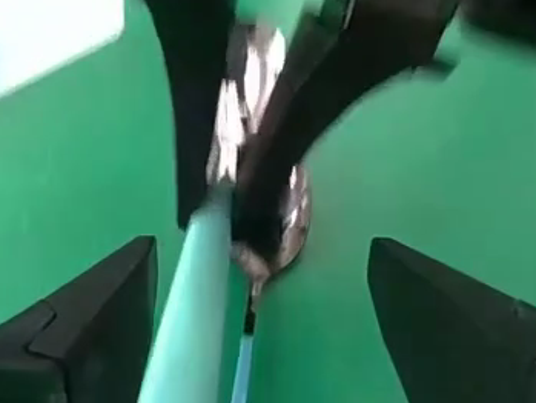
Aligning the TCP with the teal handle requires a shift to the left.
To aim directly at the teal handle, the end effector must shift, in its own camera frame, down.
